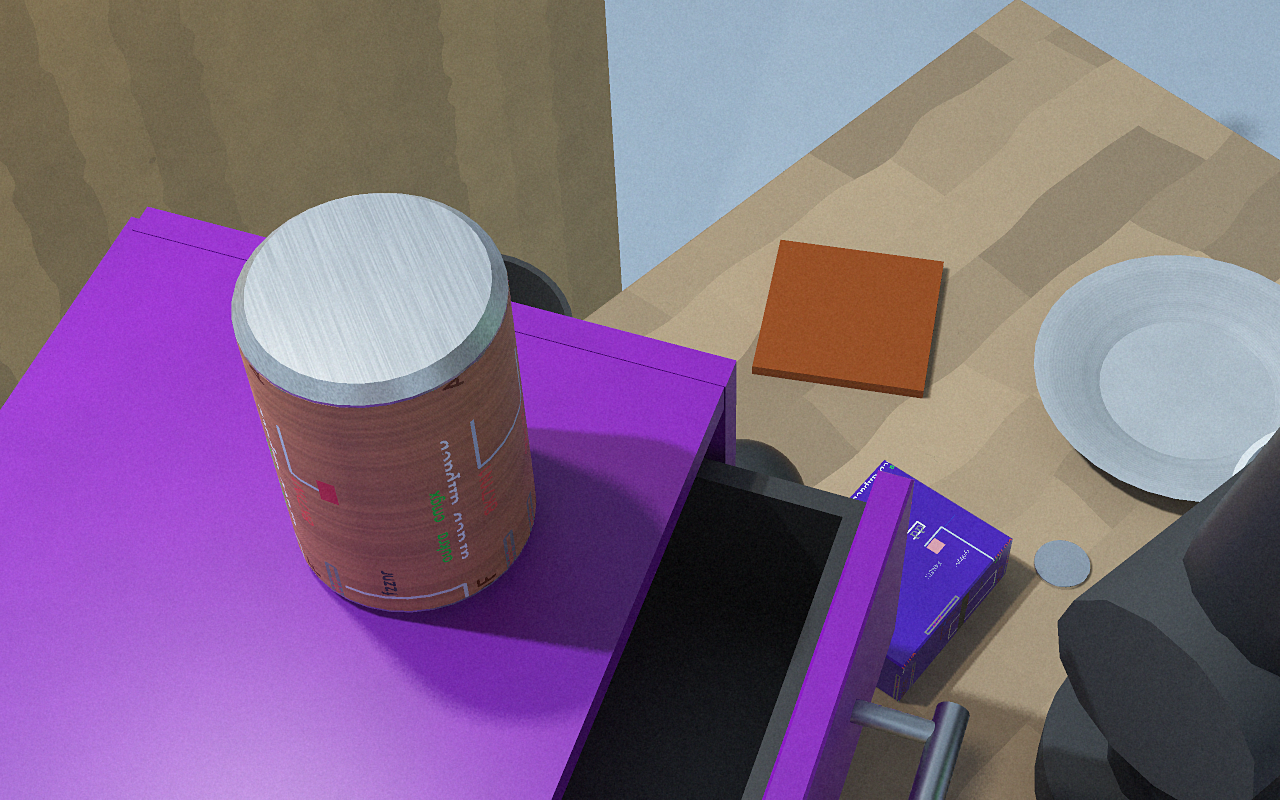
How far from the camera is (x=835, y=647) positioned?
609 mm

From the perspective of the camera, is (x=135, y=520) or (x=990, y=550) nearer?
(x=135, y=520)

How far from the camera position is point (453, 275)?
1.769ft

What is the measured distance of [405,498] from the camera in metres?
0.554

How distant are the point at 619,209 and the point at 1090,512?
1.216 m

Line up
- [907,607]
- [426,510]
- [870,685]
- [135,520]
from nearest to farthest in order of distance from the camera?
[426,510] < [135,520] < [870,685] < [907,607]

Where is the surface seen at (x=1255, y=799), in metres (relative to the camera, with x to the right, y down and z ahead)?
(0.226, 0.146, 0.743)

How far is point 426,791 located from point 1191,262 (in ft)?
1.748

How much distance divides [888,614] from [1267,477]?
5.34 inches

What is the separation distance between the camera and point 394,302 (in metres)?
0.534

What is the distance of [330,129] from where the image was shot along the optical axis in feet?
4.323

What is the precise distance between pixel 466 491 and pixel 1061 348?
44.4 centimetres

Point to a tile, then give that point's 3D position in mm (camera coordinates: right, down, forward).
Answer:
[849,318], at (99, -38, 957)

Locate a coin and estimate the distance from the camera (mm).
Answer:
[1062, 564], 875 mm

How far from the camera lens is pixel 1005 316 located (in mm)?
962

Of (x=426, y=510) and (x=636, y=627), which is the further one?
(x=636, y=627)

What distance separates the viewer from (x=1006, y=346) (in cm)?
95.1

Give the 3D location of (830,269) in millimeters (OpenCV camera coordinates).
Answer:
(92, -63, 975)

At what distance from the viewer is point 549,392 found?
2.143 feet
